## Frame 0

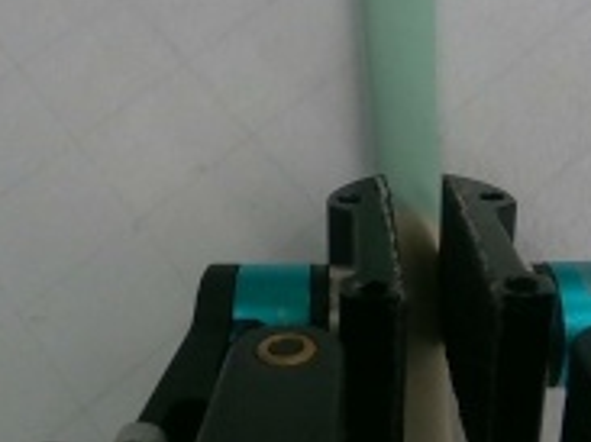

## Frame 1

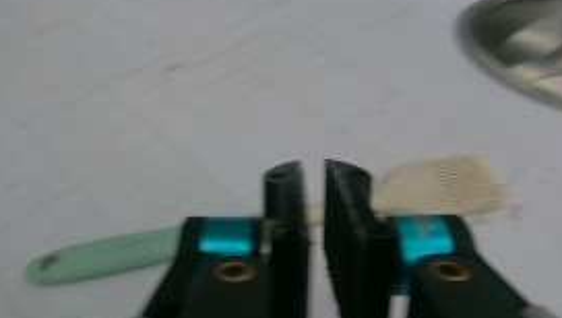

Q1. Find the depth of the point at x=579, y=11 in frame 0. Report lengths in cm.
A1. 12.5

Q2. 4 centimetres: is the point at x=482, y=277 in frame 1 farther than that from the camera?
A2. Yep

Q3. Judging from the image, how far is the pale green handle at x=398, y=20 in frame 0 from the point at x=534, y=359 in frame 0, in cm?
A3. 7.5

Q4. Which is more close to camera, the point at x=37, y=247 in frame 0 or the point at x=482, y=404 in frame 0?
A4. point at x=482, y=404 in frame 0

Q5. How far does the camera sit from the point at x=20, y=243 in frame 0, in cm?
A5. 11.9

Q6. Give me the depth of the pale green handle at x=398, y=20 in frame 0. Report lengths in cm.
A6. 12.7

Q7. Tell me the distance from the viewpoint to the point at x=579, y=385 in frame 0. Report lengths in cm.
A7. 6.5

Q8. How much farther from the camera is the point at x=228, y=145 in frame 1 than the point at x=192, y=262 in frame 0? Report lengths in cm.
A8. 11.2

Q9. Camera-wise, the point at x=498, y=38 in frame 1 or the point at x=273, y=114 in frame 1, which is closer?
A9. point at x=273, y=114 in frame 1

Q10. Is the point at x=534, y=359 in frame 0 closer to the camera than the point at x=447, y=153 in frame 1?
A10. Yep

